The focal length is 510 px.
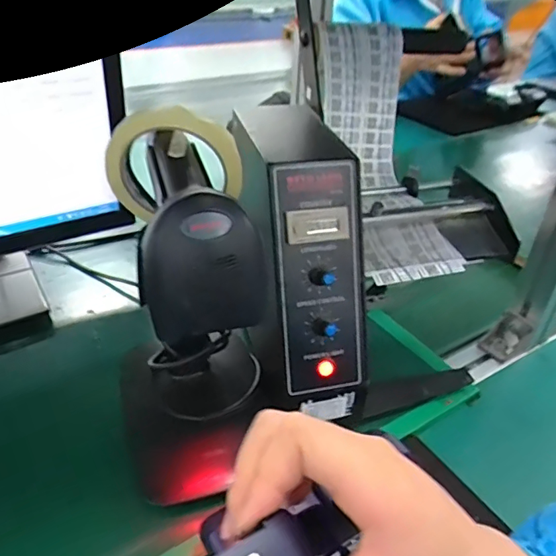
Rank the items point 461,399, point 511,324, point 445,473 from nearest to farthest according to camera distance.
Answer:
1. point 445,473
2. point 461,399
3. point 511,324

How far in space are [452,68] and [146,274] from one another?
94.2 centimetres

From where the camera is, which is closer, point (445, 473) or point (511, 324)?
point (445, 473)

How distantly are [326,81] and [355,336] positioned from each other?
22.4 centimetres

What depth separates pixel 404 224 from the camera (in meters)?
0.444

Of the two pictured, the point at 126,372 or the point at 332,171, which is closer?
the point at 332,171

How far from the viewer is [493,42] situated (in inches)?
45.35

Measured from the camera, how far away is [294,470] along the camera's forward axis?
0.548 feet

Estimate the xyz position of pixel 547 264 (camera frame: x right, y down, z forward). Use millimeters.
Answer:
(273, -14, 514)

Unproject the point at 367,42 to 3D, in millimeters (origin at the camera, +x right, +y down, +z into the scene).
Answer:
(80, -213, 457)

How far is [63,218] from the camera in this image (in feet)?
1.771

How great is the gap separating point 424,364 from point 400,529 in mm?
376

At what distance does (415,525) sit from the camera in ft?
0.539

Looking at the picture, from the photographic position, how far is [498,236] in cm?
45.0

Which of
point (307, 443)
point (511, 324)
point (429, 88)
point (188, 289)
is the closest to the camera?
point (307, 443)

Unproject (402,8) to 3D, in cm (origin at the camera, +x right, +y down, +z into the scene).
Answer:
(30.3, -65.8, 123.9)

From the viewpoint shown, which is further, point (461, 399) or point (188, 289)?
point (461, 399)

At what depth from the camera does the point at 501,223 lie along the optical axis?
44.7 cm

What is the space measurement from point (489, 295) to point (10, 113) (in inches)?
22.61

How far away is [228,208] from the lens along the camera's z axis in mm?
270

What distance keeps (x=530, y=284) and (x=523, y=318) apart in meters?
0.038

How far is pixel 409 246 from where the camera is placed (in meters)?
0.433

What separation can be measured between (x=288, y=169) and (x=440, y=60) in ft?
2.729
